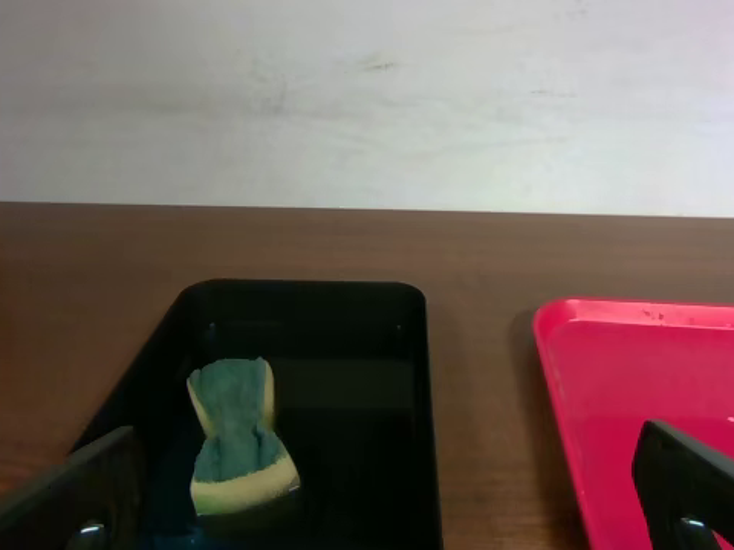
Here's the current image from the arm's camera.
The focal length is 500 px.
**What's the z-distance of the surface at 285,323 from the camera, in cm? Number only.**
40.7

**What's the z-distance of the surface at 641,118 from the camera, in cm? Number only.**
54.0

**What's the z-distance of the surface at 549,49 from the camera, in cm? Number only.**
51.4

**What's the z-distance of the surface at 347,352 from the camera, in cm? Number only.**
38.5

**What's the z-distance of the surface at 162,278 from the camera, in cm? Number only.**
48.9

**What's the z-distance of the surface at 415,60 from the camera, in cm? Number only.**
53.1

